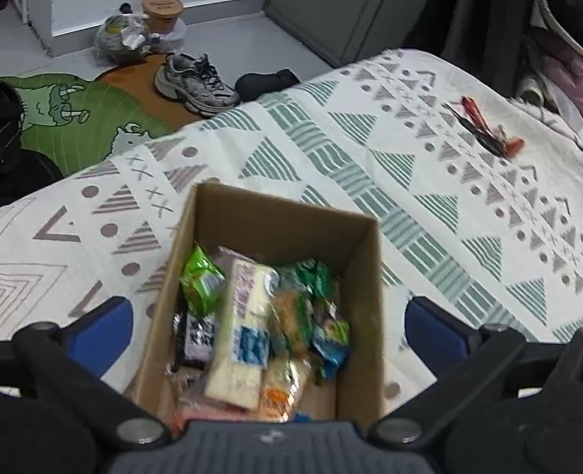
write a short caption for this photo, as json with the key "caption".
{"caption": "an open box of colorful packets on a patterned cloth"}

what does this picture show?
a gripper's two dark fingers with blue pads reach toward an open cardboard box of colorful packets sitting on a white cloth with a triangle pattern.

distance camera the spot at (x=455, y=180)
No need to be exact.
59 centimeters

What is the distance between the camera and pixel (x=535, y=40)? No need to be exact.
89 centimeters

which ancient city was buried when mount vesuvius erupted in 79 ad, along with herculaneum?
pompeii

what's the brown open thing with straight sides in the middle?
it's an open cardboard box with colorful packets inside.

